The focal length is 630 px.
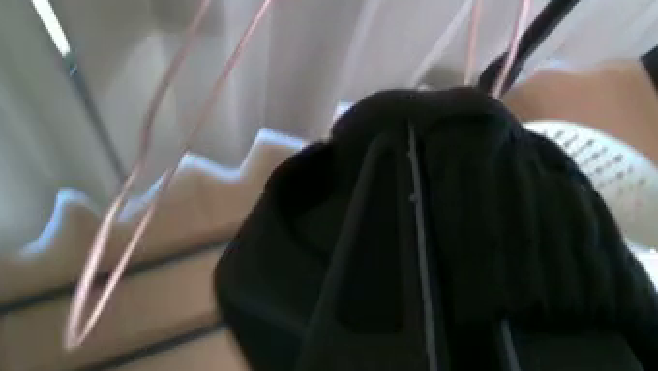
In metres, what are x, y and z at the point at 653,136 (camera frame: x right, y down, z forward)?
(0.888, -0.136, 1.660)

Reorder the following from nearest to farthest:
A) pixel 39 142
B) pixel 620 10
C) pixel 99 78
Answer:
pixel 99 78, pixel 39 142, pixel 620 10

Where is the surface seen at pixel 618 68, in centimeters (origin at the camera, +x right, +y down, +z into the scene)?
(81.9, -33.3, 172.0)

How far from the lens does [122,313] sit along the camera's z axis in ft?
4.32

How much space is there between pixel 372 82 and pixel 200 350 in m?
0.67

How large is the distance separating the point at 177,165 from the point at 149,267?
22.4cm

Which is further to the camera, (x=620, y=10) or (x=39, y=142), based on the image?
(x=620, y=10)

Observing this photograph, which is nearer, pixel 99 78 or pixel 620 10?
pixel 99 78

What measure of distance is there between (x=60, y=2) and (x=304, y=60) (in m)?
0.47

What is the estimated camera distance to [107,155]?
1.13 m

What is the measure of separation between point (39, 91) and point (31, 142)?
250mm

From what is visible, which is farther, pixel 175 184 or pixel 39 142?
pixel 175 184

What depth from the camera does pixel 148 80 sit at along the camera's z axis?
1.04m

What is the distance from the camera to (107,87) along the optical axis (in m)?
0.96

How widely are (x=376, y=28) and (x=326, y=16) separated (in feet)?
0.59

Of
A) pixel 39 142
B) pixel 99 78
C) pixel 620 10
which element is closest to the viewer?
pixel 99 78

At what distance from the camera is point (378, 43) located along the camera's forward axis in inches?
48.68

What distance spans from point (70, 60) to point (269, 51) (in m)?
0.38

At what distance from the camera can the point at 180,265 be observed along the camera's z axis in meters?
1.36

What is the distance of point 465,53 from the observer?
1.31 meters

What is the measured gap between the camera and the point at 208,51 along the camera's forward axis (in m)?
0.98

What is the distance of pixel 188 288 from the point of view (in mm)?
1353

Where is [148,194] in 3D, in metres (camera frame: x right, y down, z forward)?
(-0.381, 0.017, 1.388)
